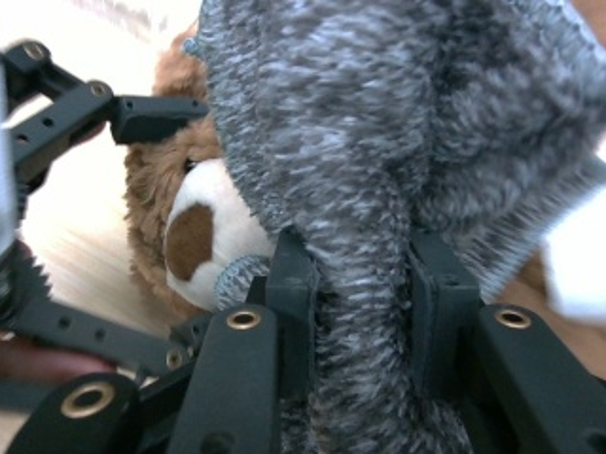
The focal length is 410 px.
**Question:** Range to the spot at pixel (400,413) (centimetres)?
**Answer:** 8.5 cm, roughly.

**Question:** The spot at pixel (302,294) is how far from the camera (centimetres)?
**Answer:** Close to 7.5 cm.

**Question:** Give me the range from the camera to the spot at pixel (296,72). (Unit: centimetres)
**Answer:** Estimated at 7.8 cm.

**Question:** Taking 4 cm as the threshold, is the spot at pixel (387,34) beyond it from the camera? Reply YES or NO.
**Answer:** YES

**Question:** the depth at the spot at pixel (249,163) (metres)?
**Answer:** It's roughly 0.096 m from the lens.

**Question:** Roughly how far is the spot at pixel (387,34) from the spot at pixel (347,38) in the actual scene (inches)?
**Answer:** Approximately 0.3 in.

